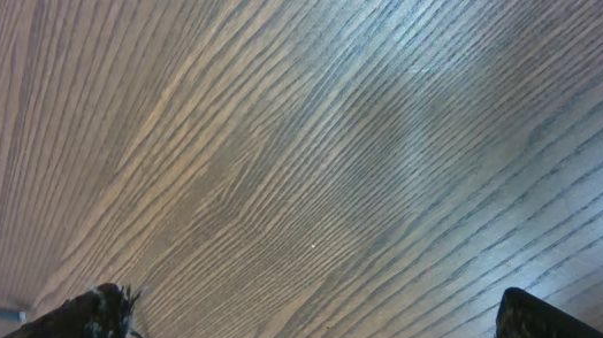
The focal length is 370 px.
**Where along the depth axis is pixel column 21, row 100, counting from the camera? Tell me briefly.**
Seen from the camera, pixel column 21, row 100 lies at a depth of 30.8 cm.

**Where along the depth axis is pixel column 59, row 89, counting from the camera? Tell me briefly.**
Seen from the camera, pixel column 59, row 89 lies at a depth of 28.7 cm.

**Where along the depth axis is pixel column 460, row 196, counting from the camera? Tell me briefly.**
Seen from the camera, pixel column 460, row 196 lies at a depth of 19.8 cm.

